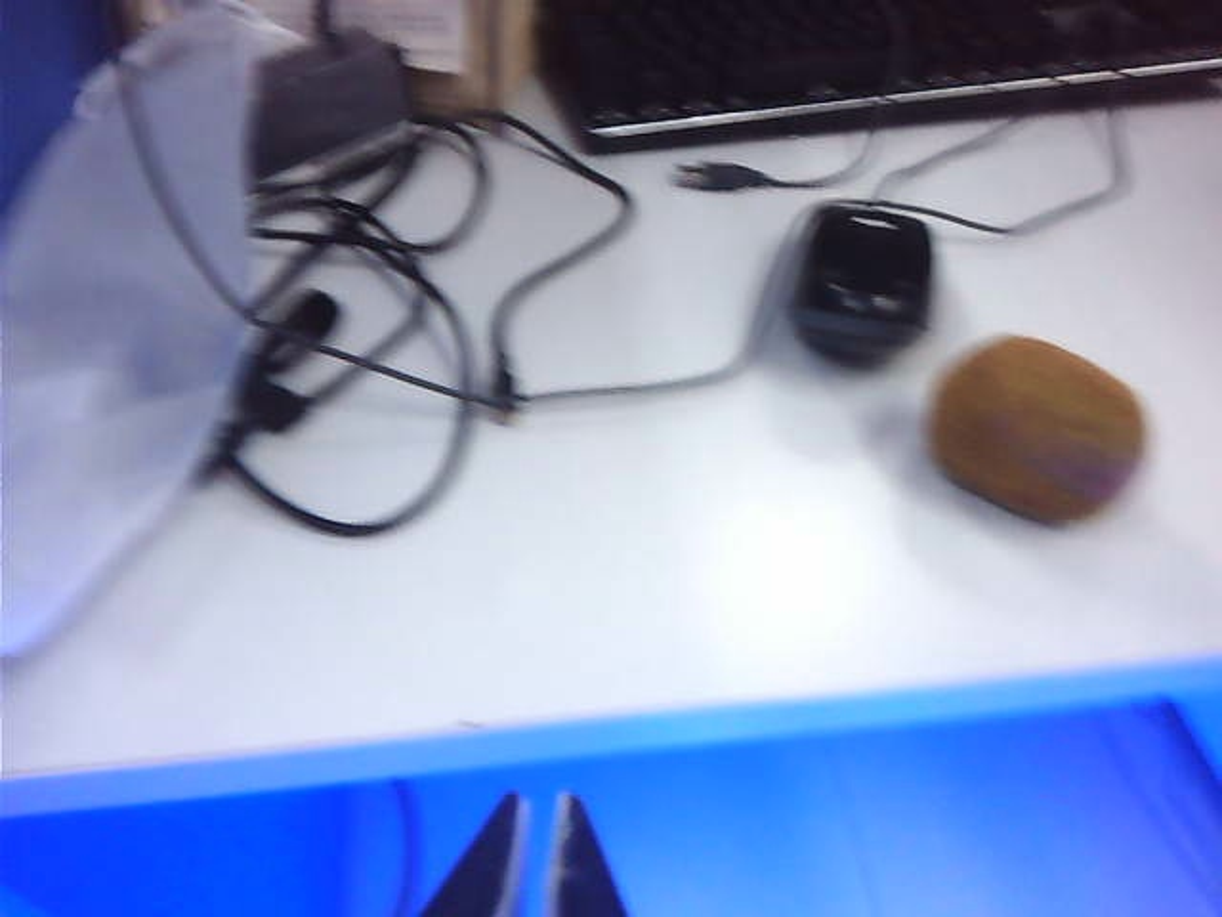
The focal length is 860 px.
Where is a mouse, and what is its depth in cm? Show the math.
Pixel: (860, 300)
Edges: (797, 276), (929, 296)
Span in the image = √((929 − 797)² + (296 − 276)²) = 134 px
Actual span ≈ 5.0 cm
Depth = focal length × actual span / span in the image = 860 × 5.0 / 134 = 32.1 cm
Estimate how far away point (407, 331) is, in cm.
35.6
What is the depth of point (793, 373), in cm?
35.5
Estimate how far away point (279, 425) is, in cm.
31.3
